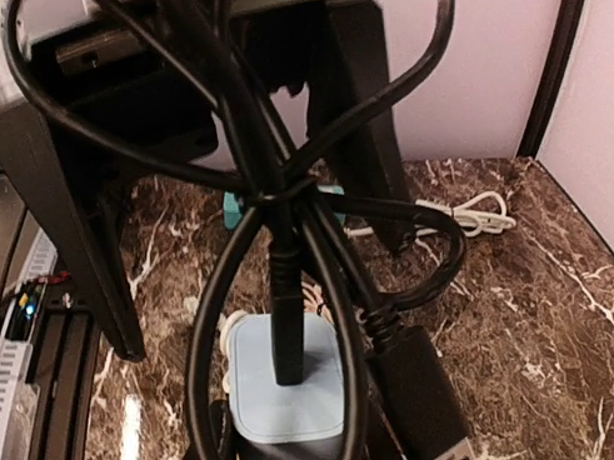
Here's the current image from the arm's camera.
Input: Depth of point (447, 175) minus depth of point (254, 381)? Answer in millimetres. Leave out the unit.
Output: 575
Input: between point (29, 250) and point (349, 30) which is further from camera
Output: point (29, 250)
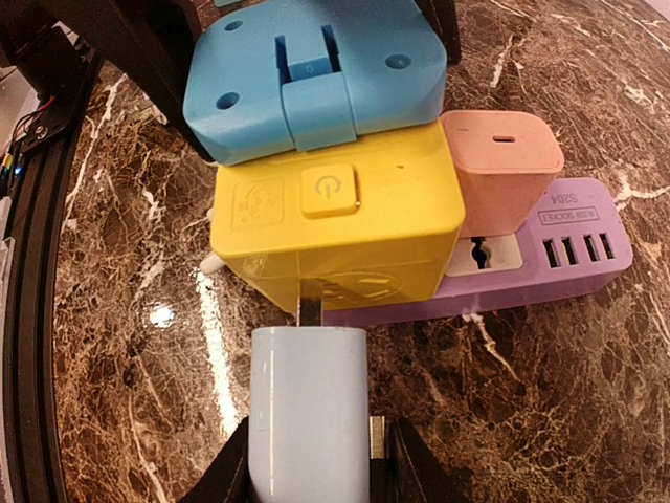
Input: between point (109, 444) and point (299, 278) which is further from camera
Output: point (109, 444)
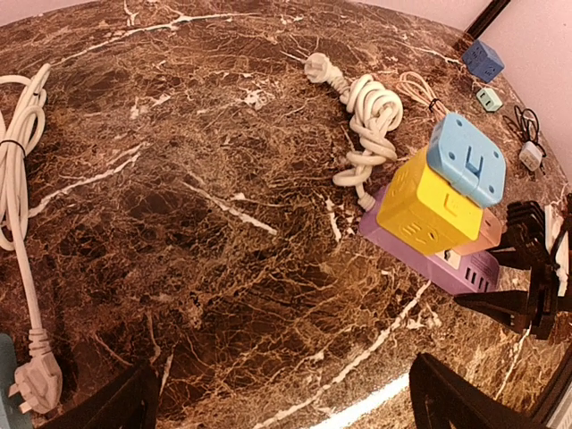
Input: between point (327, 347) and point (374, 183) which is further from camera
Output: point (374, 183)
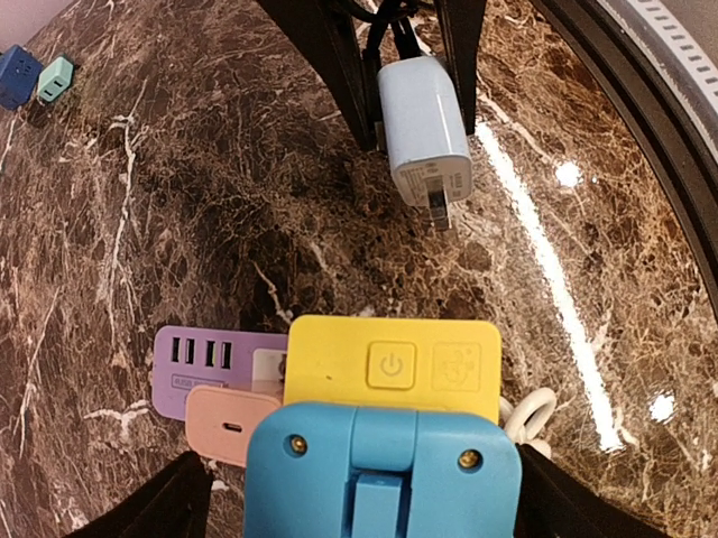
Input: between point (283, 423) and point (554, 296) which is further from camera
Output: point (554, 296)
